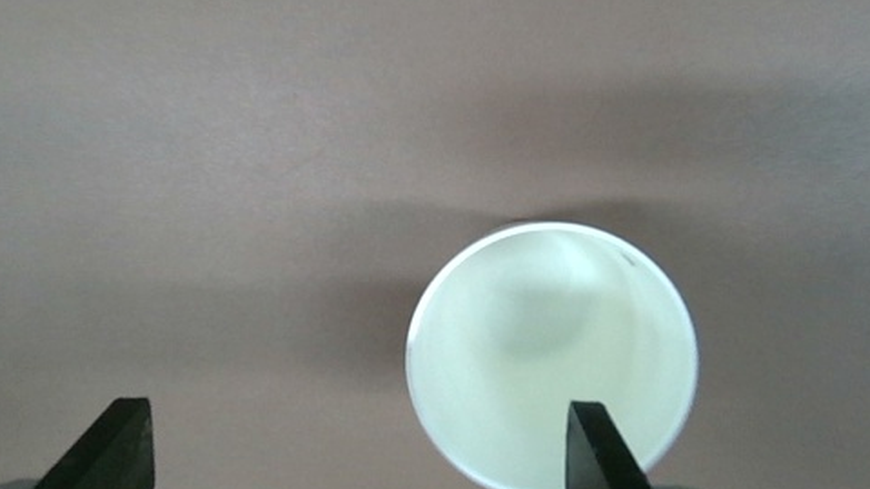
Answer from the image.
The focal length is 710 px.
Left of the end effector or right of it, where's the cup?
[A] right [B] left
A
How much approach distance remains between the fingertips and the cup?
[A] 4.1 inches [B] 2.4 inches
A
